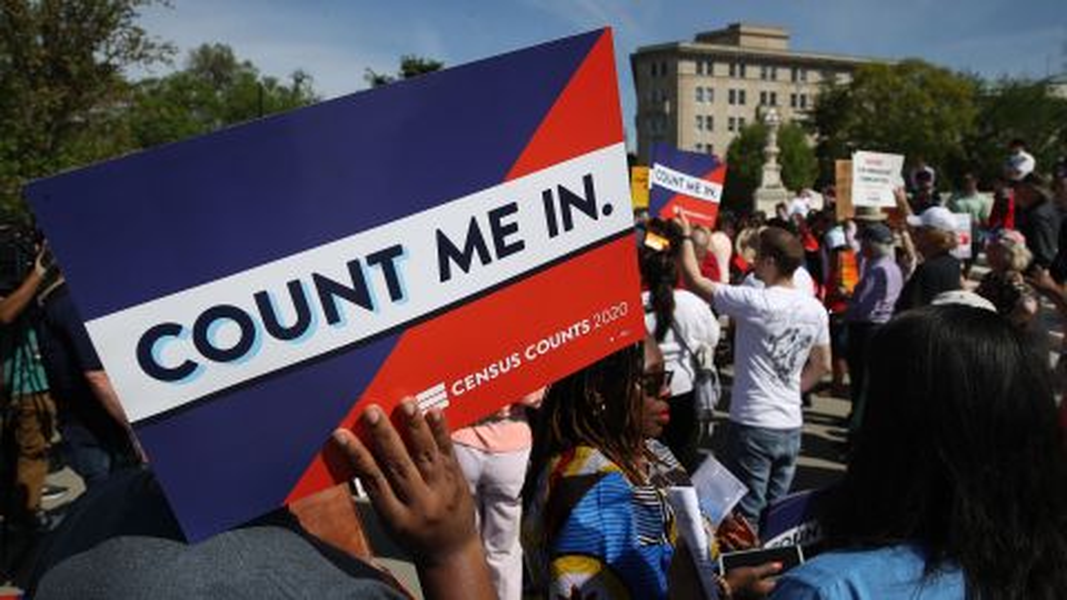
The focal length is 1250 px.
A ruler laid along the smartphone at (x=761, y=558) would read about 0.11 m.
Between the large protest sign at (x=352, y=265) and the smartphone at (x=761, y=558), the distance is 0.66 m.
